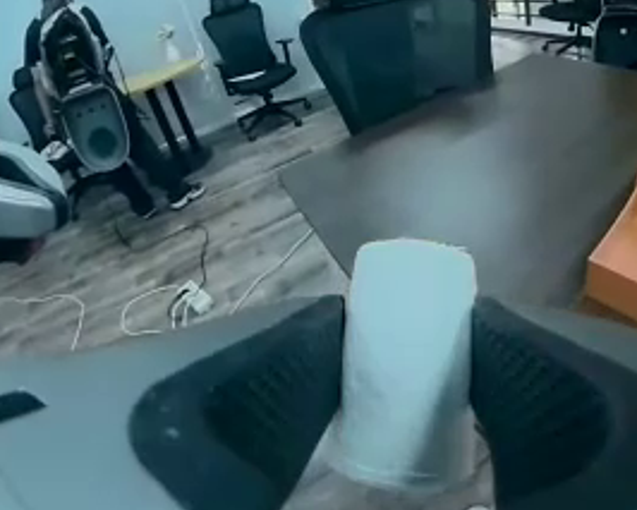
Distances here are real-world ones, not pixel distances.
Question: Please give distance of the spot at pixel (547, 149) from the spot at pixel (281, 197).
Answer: about 1798 mm

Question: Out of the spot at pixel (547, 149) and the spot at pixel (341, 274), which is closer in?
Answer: the spot at pixel (547, 149)

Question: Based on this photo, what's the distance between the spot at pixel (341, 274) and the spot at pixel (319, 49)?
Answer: about 1003 mm

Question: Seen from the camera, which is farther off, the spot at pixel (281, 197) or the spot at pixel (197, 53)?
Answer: the spot at pixel (197, 53)

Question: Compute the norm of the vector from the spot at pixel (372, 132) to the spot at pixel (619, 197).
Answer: about 499 mm

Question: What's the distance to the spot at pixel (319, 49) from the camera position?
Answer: about 786 mm

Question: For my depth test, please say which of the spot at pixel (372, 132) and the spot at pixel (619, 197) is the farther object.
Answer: the spot at pixel (372, 132)

